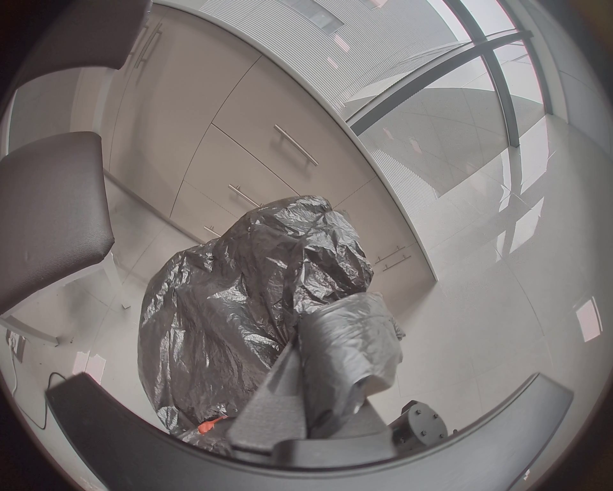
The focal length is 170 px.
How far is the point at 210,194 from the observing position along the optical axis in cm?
50.7

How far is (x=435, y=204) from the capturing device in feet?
3.421

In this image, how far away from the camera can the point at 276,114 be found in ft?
1.142

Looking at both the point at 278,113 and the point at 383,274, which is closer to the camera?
the point at 278,113

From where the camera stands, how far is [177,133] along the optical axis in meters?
0.354

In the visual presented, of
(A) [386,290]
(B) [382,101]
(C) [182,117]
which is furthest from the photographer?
(A) [386,290]

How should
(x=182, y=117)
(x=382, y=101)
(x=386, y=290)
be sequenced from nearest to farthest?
(x=182, y=117), (x=382, y=101), (x=386, y=290)

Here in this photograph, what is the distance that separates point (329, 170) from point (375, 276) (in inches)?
23.21

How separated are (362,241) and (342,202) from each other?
206 millimetres

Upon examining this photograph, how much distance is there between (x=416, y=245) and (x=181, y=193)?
0.964 meters

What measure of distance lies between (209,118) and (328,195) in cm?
41.8

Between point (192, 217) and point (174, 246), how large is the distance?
8.05 inches

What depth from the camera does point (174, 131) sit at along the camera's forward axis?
34.9cm

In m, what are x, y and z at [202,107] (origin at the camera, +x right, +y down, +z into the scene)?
(-0.280, -0.373, 0.318)

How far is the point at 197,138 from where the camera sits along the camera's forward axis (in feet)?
1.232

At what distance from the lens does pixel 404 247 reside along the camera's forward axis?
2.157ft

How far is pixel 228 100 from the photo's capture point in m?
0.314

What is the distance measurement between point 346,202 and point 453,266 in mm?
805

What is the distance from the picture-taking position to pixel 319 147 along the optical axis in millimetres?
408

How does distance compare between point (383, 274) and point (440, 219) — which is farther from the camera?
point (440, 219)

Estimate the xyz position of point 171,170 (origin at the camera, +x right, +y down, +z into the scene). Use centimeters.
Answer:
(-46.0, -25.6, 43.6)

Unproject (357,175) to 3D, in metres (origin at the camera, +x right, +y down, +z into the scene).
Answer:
(0.151, -0.209, 0.461)

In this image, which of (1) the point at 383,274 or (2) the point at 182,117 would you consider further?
(1) the point at 383,274
